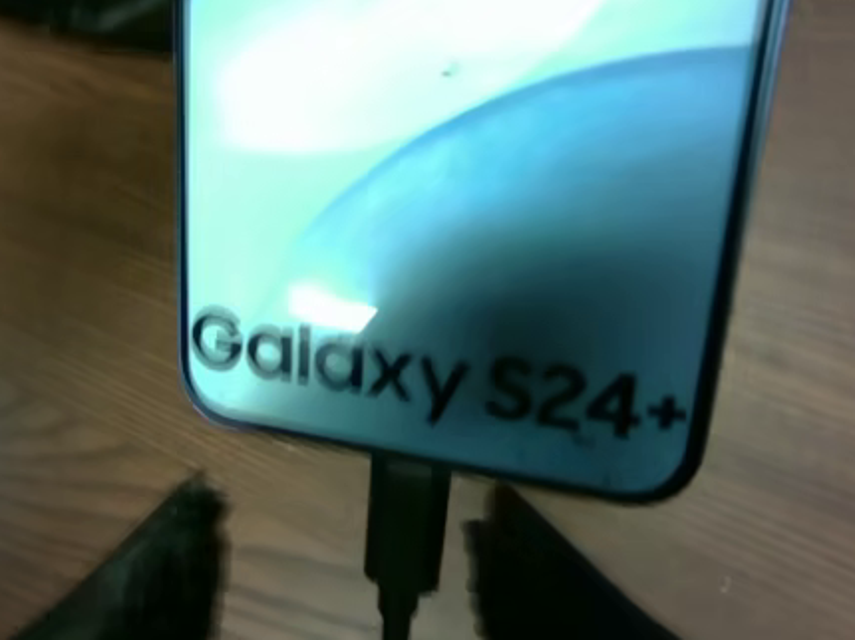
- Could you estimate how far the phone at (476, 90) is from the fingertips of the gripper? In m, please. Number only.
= 0.062
